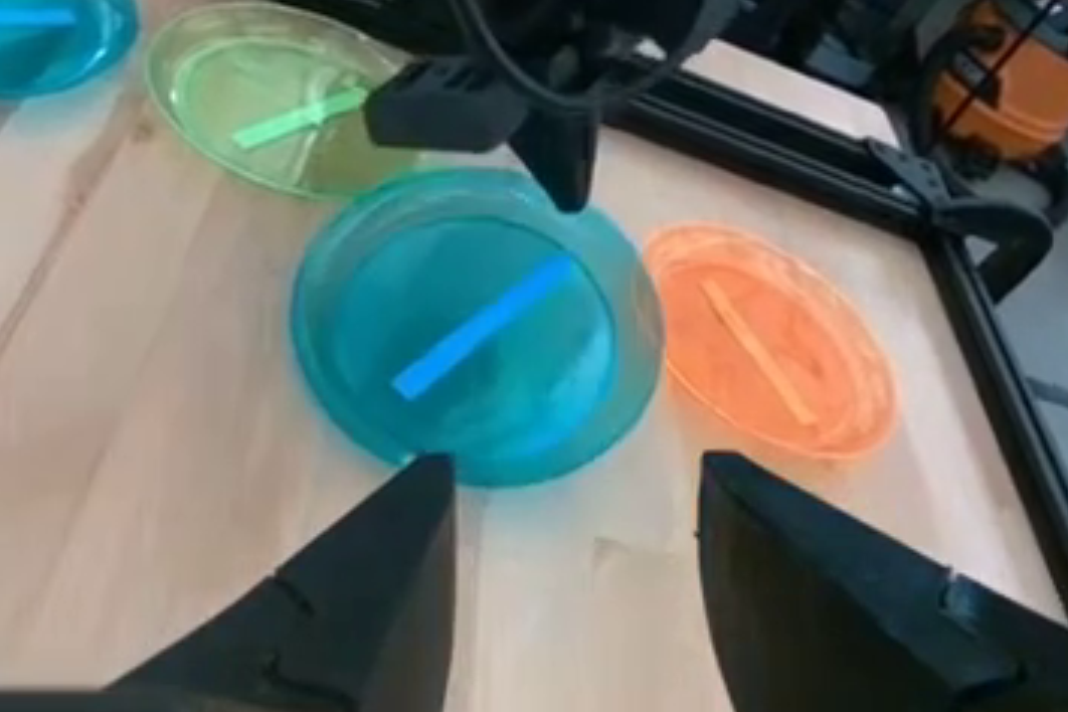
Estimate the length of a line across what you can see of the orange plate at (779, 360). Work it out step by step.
Actual size ≈ 15.8 cm
Edges: (645, 247), (885, 439)
Size in pixels = √((885 - 645)² + (439 - 247)²) = 307 px
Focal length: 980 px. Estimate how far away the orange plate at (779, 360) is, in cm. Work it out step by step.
Distance = focal length × actual size / size in pixels = 980 × 15.8 / 307 = 50.4 cm
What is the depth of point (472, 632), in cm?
34.4
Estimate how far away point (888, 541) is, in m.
0.083
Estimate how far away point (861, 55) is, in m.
2.824
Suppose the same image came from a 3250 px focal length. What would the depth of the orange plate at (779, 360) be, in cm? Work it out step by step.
Distance = focal length × actual size / size in pixels = 3250 × 15.8 / 307 = 167.3 cm
